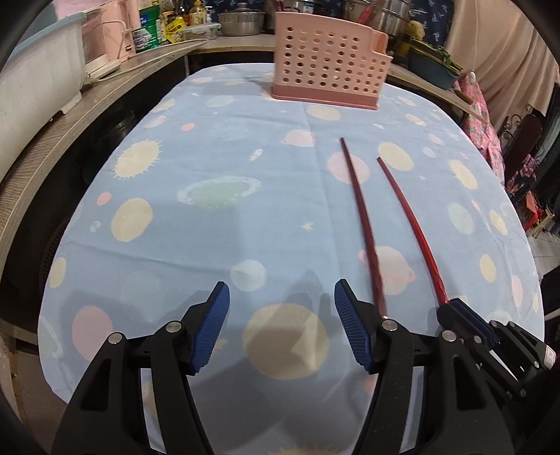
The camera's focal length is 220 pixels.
**Question:** Let me know the depth of the spot at (x=344, y=49). Measure in mm. Answer in a sentence.
**Answer:** The spot at (x=344, y=49) lies at roughly 221 mm from the camera.

**Question:** How far apart, point to point, are the spot at (x=418, y=381) and the spot at (x=158, y=252), in mm? Answer in a sentence.
**Answer:** The spot at (x=158, y=252) lies at a distance from the spot at (x=418, y=381) of about 222 mm.

**Question:** Which one's further back, the spot at (x=320, y=122) or the spot at (x=158, y=252)? Answer in a sentence.
**Answer:** In this photo, of the spot at (x=320, y=122) and the spot at (x=158, y=252), the more distant one is the spot at (x=320, y=122).

